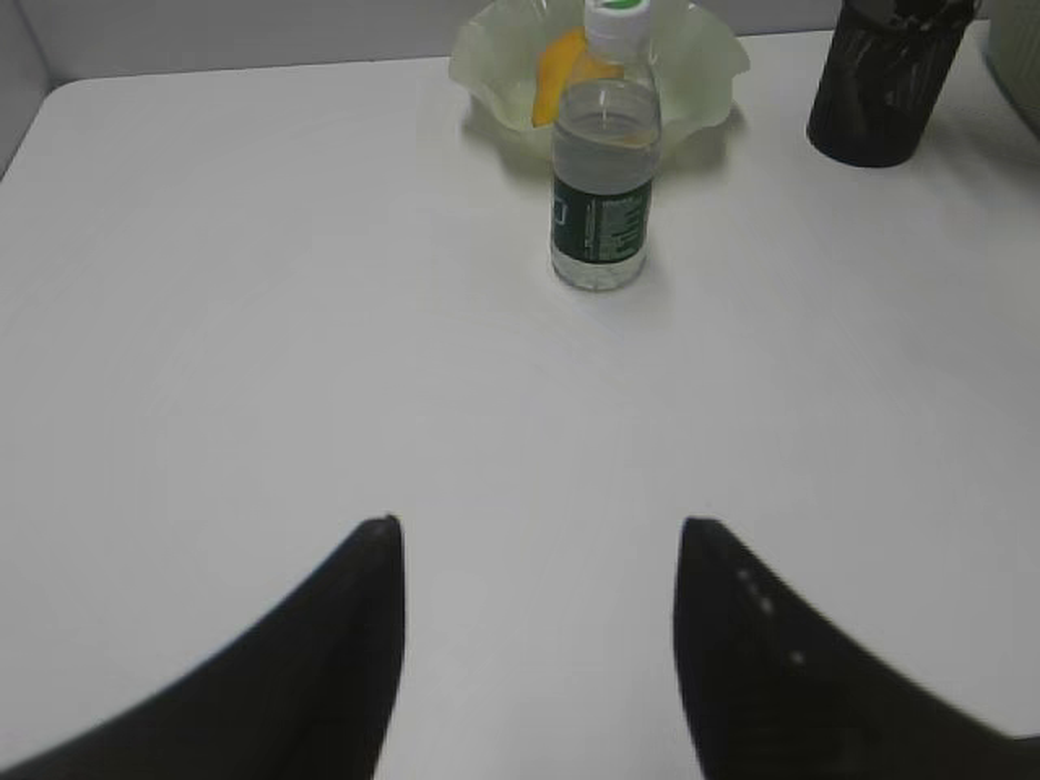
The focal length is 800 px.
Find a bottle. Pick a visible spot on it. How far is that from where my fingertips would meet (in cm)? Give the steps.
Where the fingertips would meet: at (535, 571), depth ≈ 12.0 cm
Bottle: at (608, 122), depth ≈ 41.4 cm
Ahead = object depth - fingertip depth = 41.4 - 12.0 = 29.4 cm
Right of the fingertips ≈ 4.3 cm
Down from the fingertips ≈ -15.5 cm
Distance = sqrt(ahead^2 + right^2 + down^2) = sqrt(29.4^2 + 4.3^2 + (-15.5)^2) = 33.5 cm
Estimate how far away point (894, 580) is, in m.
0.37
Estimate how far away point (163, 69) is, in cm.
65.8
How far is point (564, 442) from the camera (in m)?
0.42
